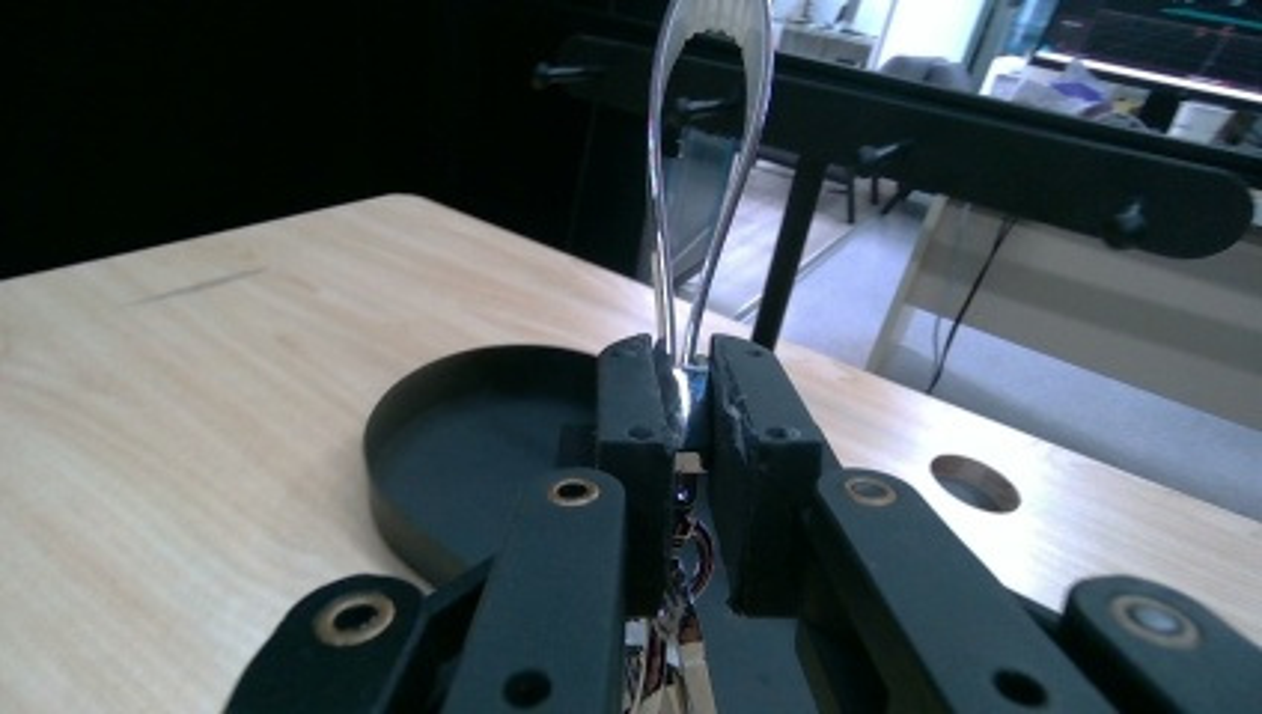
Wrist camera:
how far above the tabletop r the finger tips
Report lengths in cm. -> 15.8 cm
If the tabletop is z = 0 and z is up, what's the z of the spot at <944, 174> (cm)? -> 17.9 cm
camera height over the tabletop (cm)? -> 21.8 cm
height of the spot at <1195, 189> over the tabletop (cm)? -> 19.4 cm
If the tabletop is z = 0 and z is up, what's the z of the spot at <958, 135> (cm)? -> 19.2 cm
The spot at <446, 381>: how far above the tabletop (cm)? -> 1.8 cm
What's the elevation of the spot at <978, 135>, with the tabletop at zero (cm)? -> 19.3 cm
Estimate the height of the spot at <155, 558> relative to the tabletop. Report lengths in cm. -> 0.0 cm
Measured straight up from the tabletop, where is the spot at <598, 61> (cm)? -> 18.6 cm
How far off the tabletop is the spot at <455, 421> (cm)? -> 0.0 cm
